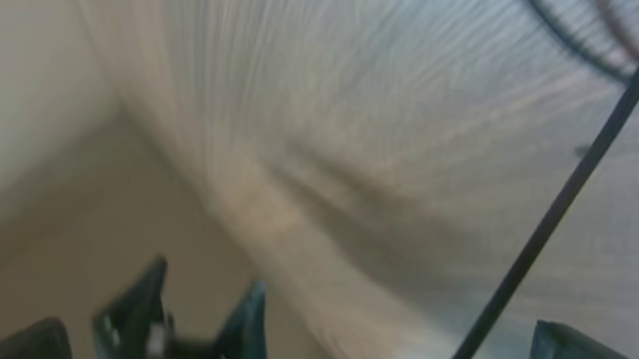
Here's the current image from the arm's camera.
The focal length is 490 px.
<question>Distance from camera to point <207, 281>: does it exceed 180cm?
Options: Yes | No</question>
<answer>No</answer>
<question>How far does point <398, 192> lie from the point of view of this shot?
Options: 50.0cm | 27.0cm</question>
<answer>27.0cm</answer>
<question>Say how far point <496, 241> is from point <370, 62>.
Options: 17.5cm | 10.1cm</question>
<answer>10.1cm</answer>
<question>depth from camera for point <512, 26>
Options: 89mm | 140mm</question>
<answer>140mm</answer>
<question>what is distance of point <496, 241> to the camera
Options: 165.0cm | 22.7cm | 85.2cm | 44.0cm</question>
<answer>22.7cm</answer>
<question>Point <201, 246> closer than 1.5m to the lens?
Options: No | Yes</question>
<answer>Yes</answer>
